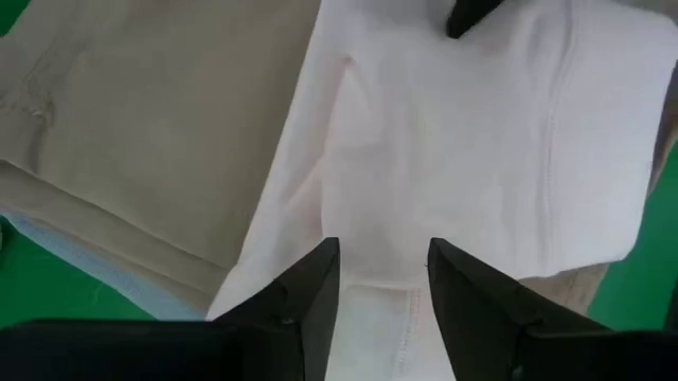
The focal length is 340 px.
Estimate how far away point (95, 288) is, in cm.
18.3
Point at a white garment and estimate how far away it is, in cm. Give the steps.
Pixel: (469, 141)
Endpoints: (286, 122), (631, 248)
Apparent size = √((631 - 286)² + (248 - 122)²) = 367 px
True size ≈ 14.7 cm
Depth = focal length · true size / apparent size = 340 · 14.7 / 367 = 13.6 cm
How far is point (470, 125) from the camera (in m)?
0.125
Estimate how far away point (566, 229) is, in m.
0.132
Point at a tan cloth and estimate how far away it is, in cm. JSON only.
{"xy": [146, 90], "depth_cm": 13.2}
